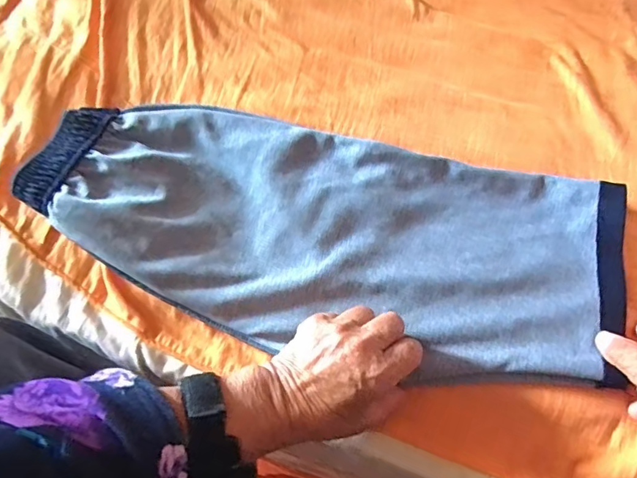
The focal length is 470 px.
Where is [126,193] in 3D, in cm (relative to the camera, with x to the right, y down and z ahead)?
(-16.5, -3.9, 42.2)

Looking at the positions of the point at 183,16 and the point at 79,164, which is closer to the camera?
the point at 79,164

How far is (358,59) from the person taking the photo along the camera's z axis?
506 mm

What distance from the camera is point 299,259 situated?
406 mm

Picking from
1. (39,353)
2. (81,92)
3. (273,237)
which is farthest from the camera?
(81,92)

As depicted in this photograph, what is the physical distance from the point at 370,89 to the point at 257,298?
0.249 meters

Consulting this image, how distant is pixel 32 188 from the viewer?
0.412 meters

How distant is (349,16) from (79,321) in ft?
1.364

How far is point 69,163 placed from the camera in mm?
424

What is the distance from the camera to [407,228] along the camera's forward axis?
1.374 ft

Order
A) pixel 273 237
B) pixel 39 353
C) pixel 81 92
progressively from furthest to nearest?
pixel 81 92, pixel 273 237, pixel 39 353

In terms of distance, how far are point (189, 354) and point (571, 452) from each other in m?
0.319

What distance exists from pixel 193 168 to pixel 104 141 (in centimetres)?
8.0

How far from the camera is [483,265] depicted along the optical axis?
0.399m

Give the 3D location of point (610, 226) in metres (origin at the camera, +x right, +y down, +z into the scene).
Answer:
(0.263, -0.011, 0.397)

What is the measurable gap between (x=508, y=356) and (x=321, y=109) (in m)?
0.295

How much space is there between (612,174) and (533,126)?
0.089 meters

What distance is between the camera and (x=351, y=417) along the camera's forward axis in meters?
0.325

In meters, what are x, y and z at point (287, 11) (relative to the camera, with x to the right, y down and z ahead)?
(-0.033, -0.255, 0.532)

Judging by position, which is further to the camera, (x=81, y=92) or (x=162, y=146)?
(x=81, y=92)

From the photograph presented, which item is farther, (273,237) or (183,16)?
(183,16)

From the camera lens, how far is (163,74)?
0.501m

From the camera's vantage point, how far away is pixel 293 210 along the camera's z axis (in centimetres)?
41.9
